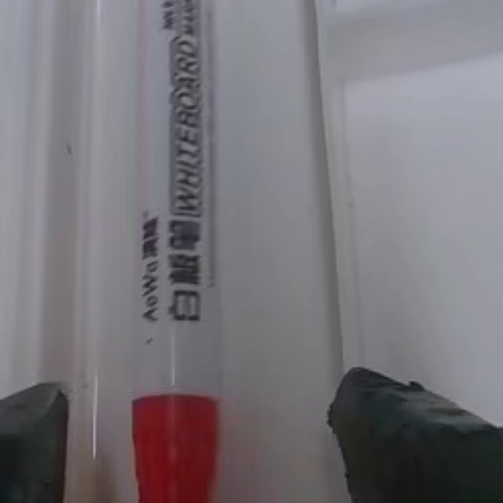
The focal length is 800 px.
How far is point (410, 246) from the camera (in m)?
0.12
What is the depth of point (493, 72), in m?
0.12
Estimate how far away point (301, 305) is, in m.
0.12
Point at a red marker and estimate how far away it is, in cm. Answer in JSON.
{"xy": [175, 406], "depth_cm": 11.1}
